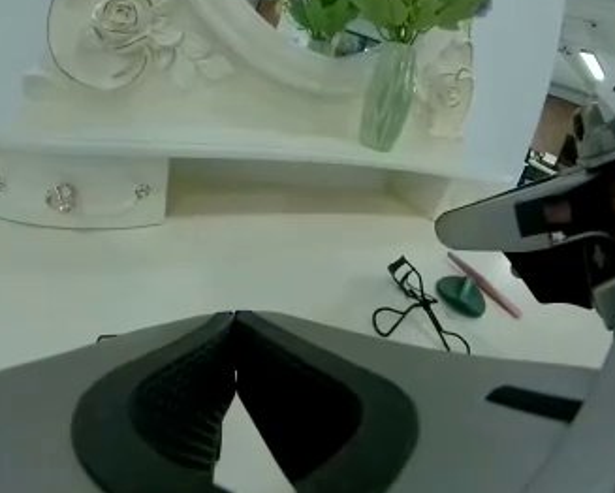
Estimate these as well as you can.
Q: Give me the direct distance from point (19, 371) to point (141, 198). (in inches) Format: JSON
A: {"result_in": 7.5}
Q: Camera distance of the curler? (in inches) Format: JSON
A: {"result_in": 10.3}
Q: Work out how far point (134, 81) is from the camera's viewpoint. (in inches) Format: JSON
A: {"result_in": 9.1}
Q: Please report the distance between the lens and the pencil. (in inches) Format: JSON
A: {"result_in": 12.8}
